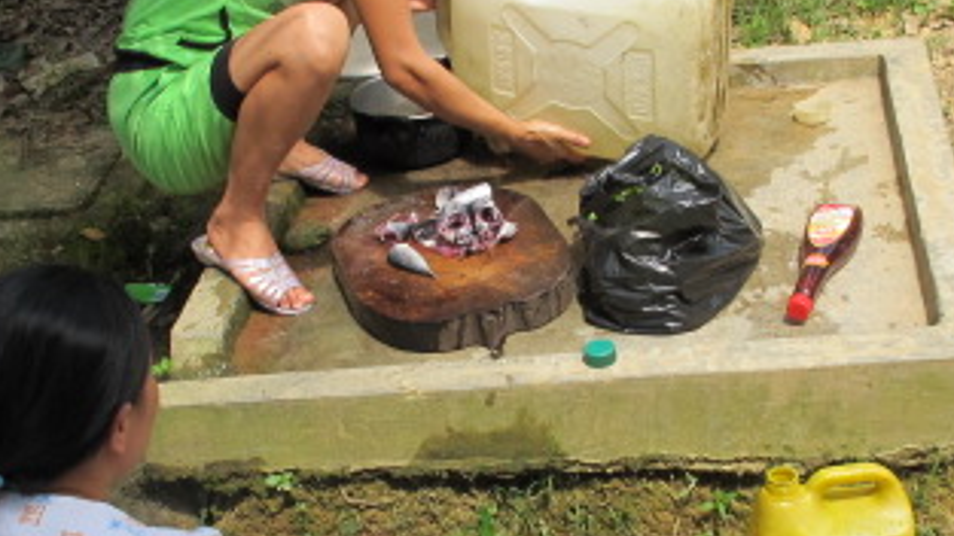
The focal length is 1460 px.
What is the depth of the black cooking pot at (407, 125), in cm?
414.8
